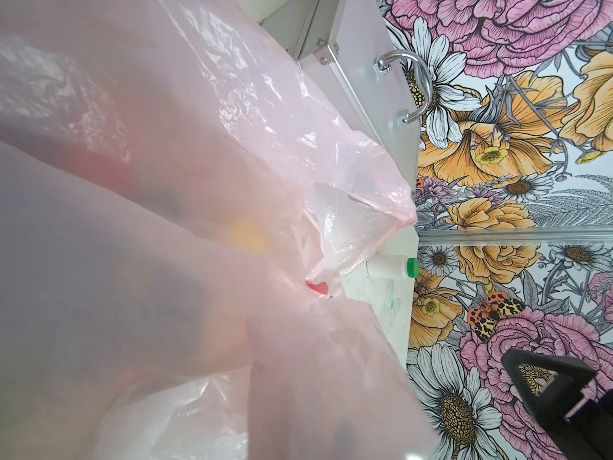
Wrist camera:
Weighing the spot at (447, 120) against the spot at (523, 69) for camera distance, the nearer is the spot at (523, 69).
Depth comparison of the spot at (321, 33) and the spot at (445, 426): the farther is the spot at (445, 426).
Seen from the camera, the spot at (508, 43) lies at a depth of 426 mm.
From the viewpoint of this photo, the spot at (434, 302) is 878 mm away.
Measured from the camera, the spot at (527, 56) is 434 mm away.
